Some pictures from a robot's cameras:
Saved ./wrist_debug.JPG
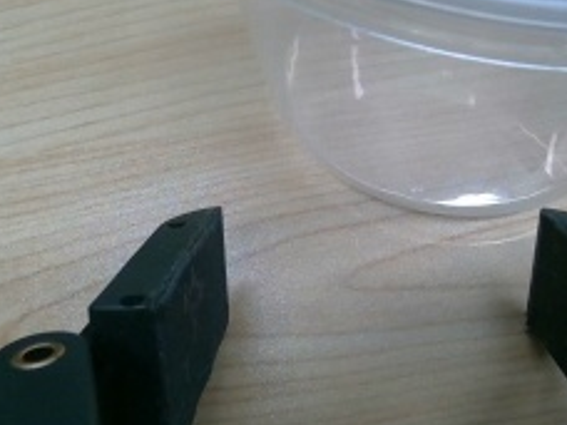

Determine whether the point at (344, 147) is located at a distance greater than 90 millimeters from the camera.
yes
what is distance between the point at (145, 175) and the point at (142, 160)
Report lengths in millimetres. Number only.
4
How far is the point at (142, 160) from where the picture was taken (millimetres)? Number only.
128
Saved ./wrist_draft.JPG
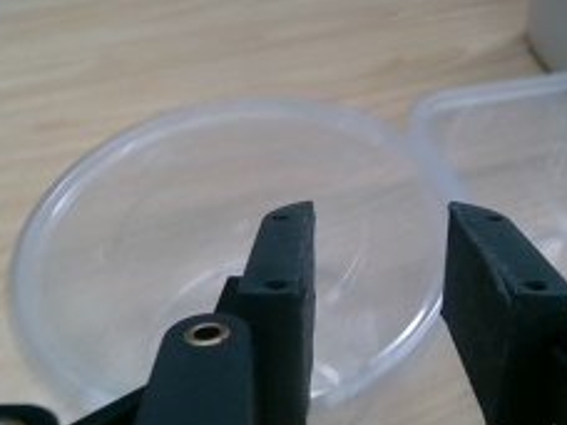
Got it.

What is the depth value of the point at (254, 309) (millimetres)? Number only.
75
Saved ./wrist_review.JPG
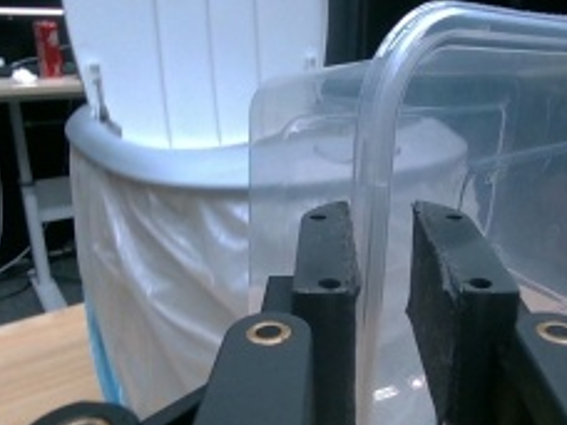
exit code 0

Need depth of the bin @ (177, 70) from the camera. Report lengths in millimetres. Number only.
335
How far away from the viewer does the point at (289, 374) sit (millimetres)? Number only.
63
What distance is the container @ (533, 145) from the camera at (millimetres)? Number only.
182
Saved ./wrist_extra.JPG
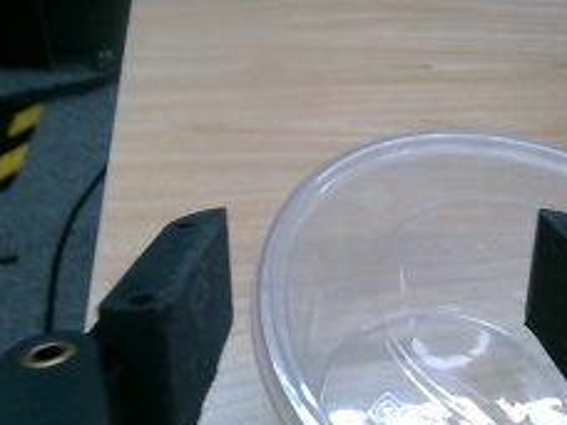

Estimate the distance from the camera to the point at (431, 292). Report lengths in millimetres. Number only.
191
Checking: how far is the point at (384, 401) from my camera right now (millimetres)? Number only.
163
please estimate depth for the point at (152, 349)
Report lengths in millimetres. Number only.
70
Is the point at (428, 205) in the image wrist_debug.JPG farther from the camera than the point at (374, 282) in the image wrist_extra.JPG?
no
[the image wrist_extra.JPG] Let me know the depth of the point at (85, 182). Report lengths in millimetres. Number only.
1153
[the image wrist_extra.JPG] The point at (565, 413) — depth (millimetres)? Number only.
158
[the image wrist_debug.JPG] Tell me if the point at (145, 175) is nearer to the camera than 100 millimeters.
no
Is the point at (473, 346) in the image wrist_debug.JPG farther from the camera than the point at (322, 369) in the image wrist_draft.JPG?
no
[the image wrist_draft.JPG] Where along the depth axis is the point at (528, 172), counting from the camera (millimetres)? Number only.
251
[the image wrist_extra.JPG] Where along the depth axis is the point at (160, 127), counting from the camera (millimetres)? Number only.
262
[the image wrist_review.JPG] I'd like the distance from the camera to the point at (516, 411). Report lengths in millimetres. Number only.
70
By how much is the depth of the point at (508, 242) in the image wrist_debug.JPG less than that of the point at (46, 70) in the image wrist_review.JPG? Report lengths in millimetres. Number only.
1390
